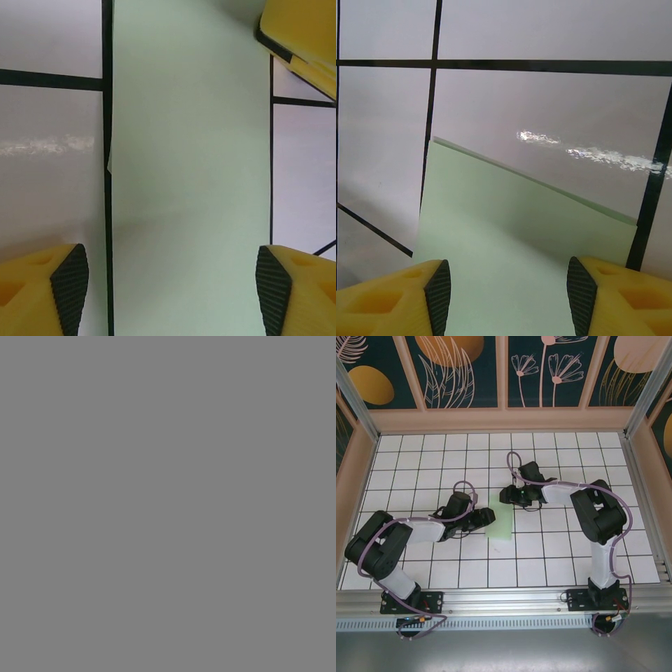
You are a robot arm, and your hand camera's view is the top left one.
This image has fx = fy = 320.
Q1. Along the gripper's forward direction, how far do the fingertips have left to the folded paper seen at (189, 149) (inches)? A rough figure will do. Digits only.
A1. 2

